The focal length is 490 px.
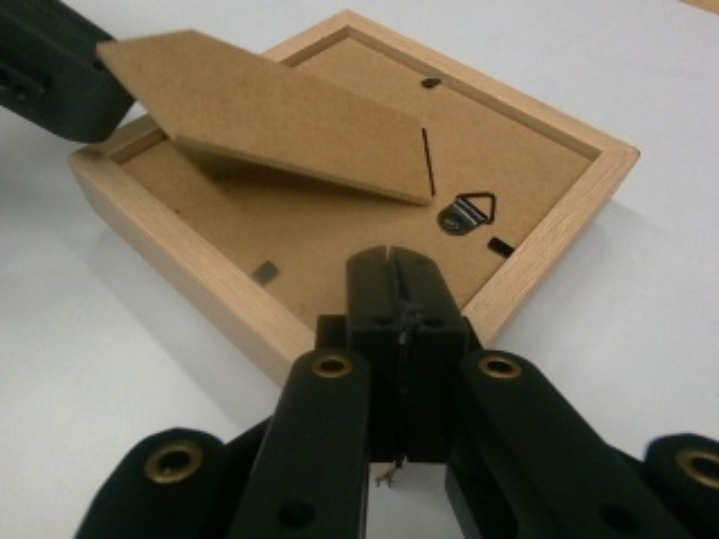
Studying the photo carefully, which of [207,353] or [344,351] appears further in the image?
[207,353]

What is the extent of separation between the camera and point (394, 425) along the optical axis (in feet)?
0.253

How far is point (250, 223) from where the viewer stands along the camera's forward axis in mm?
127

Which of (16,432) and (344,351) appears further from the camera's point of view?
(16,432)

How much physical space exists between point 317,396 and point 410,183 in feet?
0.275

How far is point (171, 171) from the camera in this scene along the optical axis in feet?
0.447

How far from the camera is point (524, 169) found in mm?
146

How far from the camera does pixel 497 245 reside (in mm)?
128

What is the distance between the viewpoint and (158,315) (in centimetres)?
14.0

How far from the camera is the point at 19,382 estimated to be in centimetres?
12.6

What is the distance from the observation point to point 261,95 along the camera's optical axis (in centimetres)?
12.4

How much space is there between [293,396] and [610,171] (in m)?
0.120

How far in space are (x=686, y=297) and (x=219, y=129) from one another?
14.7cm

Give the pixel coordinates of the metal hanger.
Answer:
[470,214]

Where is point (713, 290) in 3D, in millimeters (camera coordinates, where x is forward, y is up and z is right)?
(158, -7, 111)

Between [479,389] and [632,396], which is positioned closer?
[479,389]

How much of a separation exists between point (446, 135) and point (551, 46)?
0.418ft

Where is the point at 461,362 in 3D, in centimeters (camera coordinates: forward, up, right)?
(7.3, -1.4, 1.5)
